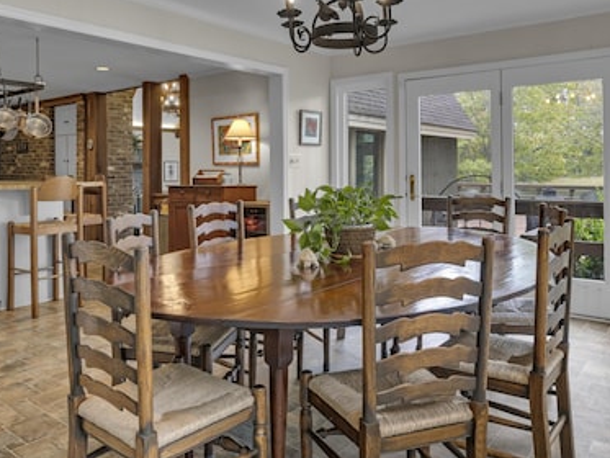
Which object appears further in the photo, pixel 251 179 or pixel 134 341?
pixel 251 179

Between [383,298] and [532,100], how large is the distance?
3.64 metres

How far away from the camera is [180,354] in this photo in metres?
2.14

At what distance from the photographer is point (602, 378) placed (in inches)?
125

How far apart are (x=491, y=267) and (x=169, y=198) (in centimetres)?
495

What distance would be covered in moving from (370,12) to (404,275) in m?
2.91

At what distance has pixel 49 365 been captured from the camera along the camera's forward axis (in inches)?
134

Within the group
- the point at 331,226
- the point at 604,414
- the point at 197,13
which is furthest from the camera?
the point at 197,13

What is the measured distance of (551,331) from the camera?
6.84 feet

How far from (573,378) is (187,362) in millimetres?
2260

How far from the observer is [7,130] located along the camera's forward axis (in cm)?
526

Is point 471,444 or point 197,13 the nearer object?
point 471,444

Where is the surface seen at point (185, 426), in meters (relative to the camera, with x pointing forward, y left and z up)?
(1.60, 0.34, -0.55)

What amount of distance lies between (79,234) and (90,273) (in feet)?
4.68

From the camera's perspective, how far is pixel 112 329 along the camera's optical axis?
153 centimetres

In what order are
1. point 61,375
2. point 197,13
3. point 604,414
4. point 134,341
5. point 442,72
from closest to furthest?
point 134,341 < point 604,414 < point 61,375 < point 197,13 < point 442,72

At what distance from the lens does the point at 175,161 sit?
30.0 ft

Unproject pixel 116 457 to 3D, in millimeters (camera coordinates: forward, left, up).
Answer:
(2377, 788, -947)

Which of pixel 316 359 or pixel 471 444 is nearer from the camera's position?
pixel 471 444

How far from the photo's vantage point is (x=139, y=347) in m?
1.47

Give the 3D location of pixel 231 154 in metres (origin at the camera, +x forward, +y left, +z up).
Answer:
(6.28, 0.85, 0.87)

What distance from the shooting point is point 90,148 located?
305 inches

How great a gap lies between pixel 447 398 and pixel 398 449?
25cm
